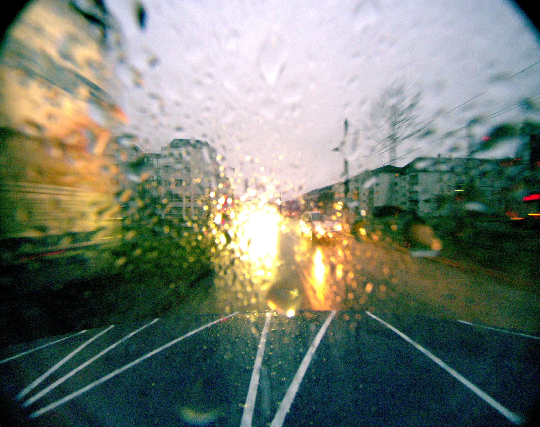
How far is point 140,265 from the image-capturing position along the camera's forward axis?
5415mm

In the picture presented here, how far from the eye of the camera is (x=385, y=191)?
207 feet

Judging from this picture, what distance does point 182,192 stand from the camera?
49.4m

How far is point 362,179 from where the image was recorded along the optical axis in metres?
73.4

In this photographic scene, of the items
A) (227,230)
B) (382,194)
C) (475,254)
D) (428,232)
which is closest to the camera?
(475,254)

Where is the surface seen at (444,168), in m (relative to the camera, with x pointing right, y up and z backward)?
(53.70, 14.50, -58.82)

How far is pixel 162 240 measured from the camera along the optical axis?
34.5 feet

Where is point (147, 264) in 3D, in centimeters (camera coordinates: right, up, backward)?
(-355, -141, -543)

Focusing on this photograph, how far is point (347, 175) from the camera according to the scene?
14.3 meters

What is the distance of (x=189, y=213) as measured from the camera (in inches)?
1972

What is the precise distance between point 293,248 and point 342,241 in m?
3.32

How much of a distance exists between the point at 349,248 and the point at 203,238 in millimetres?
7920

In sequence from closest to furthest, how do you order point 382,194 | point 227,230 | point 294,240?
point 294,240, point 227,230, point 382,194

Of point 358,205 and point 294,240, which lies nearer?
point 294,240

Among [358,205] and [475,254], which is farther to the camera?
[358,205]

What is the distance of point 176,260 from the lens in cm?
590

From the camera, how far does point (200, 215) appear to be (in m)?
50.6

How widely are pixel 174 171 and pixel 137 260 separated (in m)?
49.8

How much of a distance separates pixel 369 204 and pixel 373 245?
221ft

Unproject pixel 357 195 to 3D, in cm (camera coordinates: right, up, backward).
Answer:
(3543, 829, -7802)

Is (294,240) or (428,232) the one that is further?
(428,232)

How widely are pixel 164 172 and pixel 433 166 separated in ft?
254

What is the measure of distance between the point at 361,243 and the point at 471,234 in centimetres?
886
